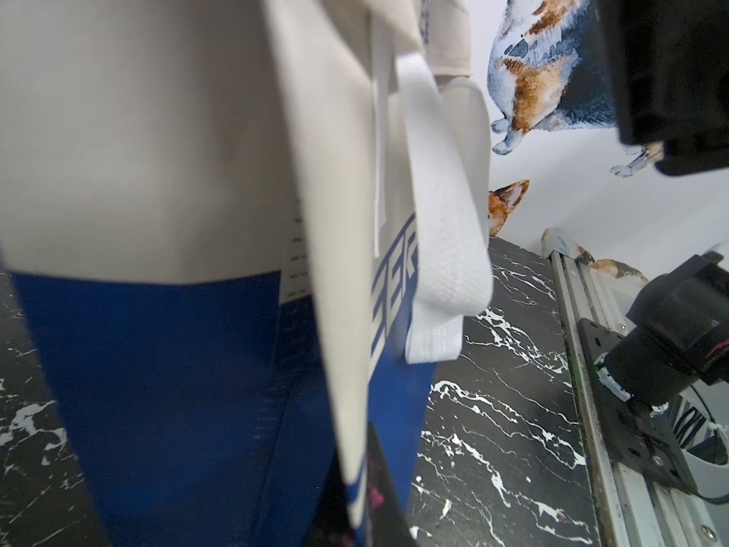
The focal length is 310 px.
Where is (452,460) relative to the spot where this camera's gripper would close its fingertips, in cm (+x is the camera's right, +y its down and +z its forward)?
(7.2, 9.3, 15.6)

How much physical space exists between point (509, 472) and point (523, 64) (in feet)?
1.820

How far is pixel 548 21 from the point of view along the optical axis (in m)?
0.466

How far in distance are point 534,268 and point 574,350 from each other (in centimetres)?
17.8

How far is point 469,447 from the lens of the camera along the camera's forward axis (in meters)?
0.264

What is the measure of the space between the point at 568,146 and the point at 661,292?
12.98 inches

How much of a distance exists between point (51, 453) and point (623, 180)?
0.752m

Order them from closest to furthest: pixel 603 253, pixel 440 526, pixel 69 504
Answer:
pixel 69 504
pixel 440 526
pixel 603 253

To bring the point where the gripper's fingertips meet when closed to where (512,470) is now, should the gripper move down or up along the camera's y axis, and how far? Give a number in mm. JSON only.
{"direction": "down", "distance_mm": 105}

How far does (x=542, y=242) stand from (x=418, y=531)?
0.563m

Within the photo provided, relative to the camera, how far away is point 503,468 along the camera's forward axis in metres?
0.259

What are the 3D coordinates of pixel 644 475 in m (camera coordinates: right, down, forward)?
(0.260, 0.174, 0.290)

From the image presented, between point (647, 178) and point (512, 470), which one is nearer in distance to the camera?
point (512, 470)

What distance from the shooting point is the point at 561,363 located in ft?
1.235

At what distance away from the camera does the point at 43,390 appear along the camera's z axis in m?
0.203

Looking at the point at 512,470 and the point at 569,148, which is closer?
the point at 512,470

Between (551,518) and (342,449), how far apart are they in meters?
0.278

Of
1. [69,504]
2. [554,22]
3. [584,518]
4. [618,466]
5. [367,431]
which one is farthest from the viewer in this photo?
[554,22]

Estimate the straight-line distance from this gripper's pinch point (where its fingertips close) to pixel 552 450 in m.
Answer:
0.276

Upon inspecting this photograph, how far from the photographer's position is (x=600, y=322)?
0.463 metres

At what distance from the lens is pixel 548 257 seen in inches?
24.48

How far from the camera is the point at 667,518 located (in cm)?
26.5

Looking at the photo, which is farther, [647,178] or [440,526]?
[647,178]

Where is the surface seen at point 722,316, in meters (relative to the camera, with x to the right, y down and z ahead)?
(0.303, 0.033, 0.263)

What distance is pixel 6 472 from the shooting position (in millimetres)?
171

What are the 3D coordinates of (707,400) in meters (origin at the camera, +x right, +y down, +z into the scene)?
(0.422, 0.146, 0.384)

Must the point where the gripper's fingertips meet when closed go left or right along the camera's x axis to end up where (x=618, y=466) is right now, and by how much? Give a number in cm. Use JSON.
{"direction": "right", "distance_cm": 23.7}
